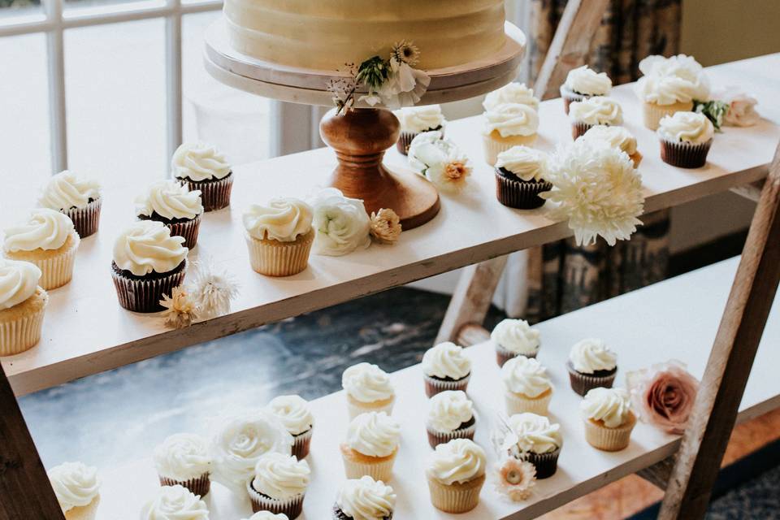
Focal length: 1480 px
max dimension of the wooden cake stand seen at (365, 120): 0.3 metres
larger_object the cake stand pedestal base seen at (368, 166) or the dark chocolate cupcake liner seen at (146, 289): The cake stand pedestal base
